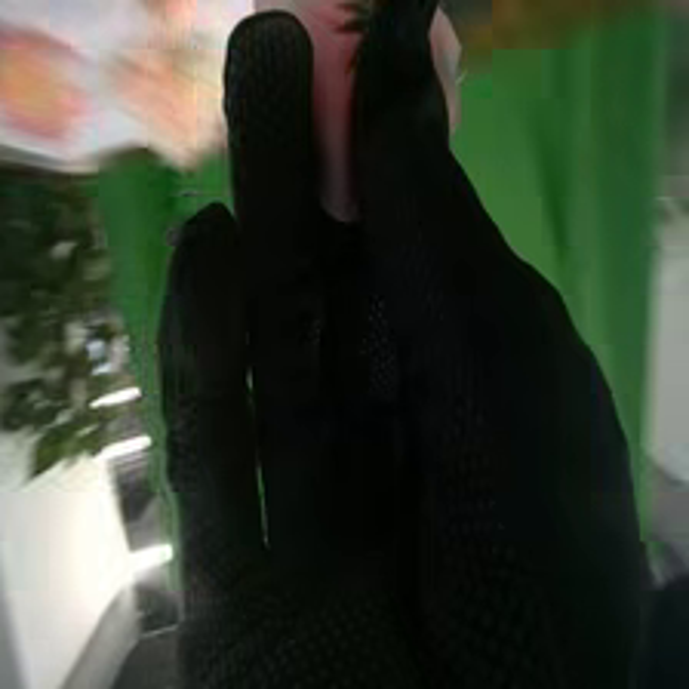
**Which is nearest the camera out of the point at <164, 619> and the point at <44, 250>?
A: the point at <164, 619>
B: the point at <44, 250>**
B

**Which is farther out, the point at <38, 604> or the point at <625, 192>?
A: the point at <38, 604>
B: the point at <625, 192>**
A

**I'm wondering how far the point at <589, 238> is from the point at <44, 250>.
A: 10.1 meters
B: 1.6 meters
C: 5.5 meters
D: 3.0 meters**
D

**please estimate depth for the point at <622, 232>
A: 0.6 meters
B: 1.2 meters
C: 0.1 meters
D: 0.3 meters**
B

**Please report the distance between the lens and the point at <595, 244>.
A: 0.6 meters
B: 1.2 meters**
B

